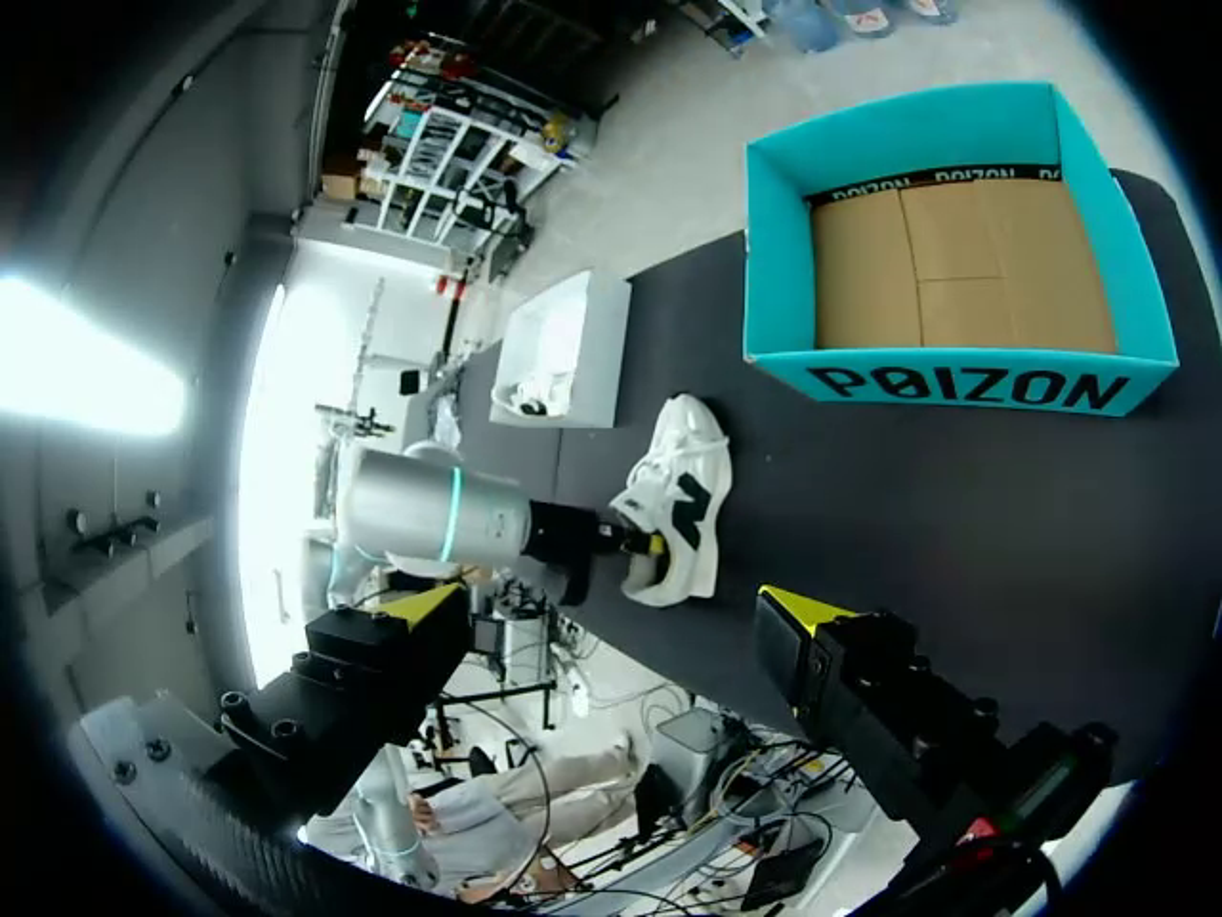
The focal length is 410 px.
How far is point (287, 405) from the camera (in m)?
3.55
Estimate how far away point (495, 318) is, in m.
3.82
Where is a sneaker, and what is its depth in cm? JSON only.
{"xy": [673, 497], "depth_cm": 49.8}
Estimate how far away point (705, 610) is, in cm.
52.7
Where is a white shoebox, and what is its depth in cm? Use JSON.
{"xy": [566, 335], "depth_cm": 89.4}
